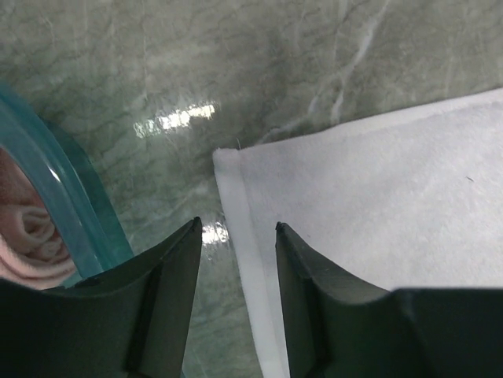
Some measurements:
Is the towel at pixel (394, 193) found on the right side of the jaws from the camera's view? (Y/N) Y
please estimate depth for the towel at pixel (394, 193) 21.2 centimetres
